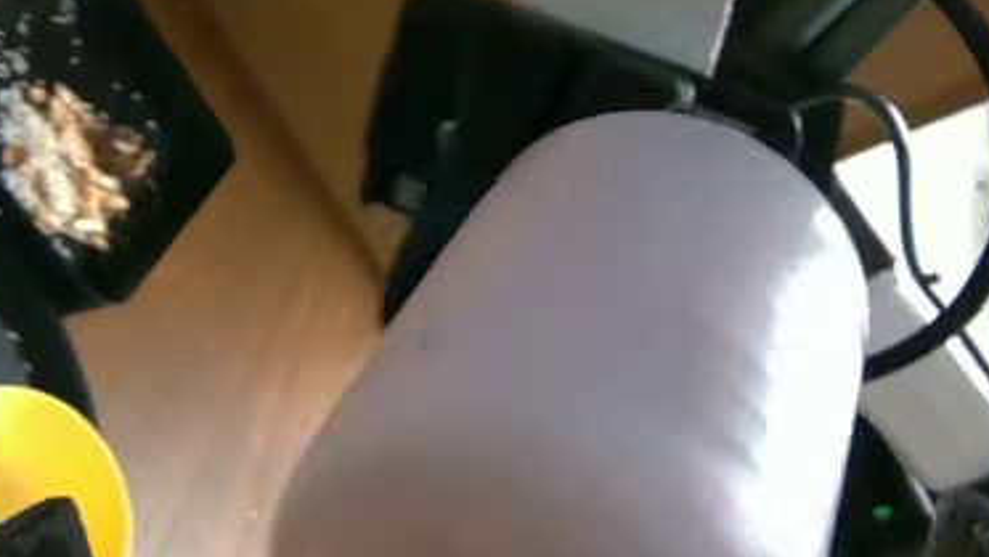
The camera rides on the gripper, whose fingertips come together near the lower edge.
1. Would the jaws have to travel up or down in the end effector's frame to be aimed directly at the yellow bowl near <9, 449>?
Down.
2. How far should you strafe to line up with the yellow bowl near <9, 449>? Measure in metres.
Left 0.251 metres.
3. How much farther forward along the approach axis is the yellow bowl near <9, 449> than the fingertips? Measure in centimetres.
Approximately 26.3 centimetres.
